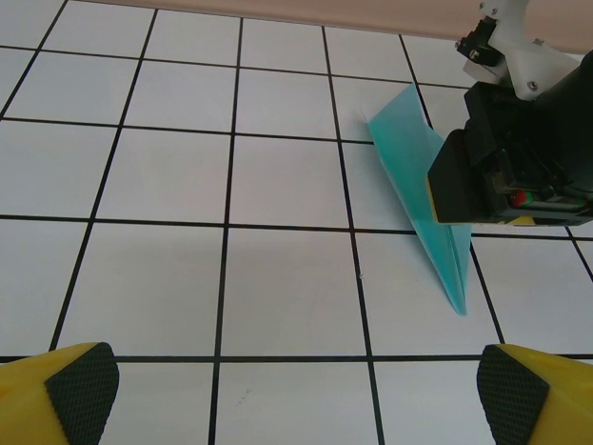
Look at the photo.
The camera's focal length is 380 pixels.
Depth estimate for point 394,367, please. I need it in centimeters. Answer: ~24.8 cm
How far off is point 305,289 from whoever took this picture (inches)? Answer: ~10.6 in
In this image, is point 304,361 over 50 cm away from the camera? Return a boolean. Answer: False
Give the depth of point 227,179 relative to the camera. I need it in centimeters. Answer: ~31.5 cm
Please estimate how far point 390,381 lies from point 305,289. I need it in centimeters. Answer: ~8.2 cm
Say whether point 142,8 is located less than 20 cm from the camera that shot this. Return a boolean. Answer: False
